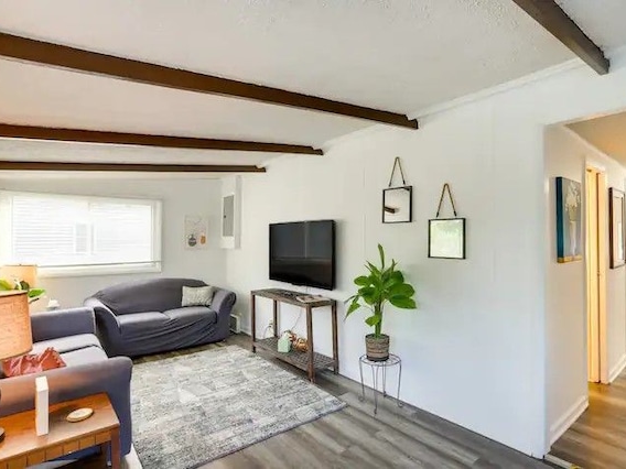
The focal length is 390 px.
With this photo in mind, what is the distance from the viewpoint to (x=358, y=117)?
2814mm

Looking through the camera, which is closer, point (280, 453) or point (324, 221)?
point (280, 453)

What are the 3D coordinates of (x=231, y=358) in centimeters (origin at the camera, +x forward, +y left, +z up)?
(453, 94, -144)

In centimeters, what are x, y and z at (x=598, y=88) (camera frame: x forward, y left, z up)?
(222, -167, 85)

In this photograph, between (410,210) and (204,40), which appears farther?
(410,210)

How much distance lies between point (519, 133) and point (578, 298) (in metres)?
1.45

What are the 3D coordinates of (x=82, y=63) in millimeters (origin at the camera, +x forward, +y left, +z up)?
(1853, 1083, 805)

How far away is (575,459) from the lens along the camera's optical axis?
2.46 meters

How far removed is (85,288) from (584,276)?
5.76 metres

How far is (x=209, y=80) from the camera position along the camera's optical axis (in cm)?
221

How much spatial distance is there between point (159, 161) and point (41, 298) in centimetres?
205

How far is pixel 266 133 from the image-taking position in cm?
349

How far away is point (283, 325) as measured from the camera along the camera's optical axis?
16.1 ft

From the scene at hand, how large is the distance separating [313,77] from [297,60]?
0.25m

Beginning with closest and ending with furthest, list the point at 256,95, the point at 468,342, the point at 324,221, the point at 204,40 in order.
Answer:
1. the point at 204,40
2. the point at 256,95
3. the point at 468,342
4. the point at 324,221

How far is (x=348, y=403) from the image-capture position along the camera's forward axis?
3313mm

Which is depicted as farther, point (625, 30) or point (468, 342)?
point (468, 342)

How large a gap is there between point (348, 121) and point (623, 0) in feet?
6.53

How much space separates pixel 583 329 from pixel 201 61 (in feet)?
11.2

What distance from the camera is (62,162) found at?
4.26 meters

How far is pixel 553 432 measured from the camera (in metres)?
2.65

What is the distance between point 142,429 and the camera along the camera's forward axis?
114 inches

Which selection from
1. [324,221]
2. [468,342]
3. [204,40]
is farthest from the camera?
[324,221]
